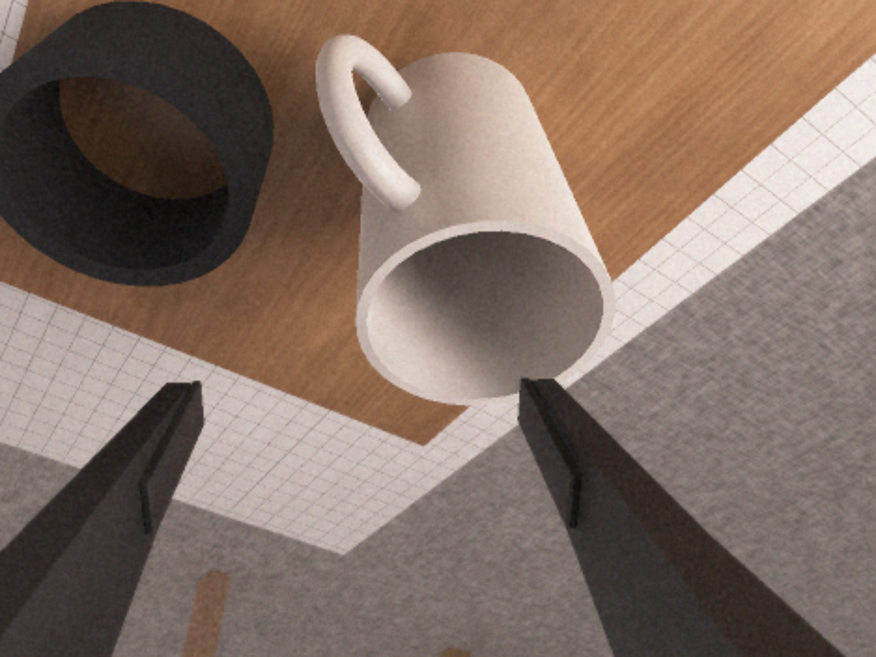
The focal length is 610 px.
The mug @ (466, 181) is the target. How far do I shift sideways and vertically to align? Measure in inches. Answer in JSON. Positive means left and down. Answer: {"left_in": -1.1, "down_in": -1.8}
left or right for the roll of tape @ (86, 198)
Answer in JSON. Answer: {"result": "left"}
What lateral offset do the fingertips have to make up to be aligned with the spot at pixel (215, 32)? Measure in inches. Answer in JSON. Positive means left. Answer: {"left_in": 2.1}
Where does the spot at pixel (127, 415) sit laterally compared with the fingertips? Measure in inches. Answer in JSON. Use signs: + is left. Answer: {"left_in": 5.5}
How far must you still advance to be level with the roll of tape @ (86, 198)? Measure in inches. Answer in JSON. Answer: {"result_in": 4.7}
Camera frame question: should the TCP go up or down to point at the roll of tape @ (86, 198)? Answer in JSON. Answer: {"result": "up"}
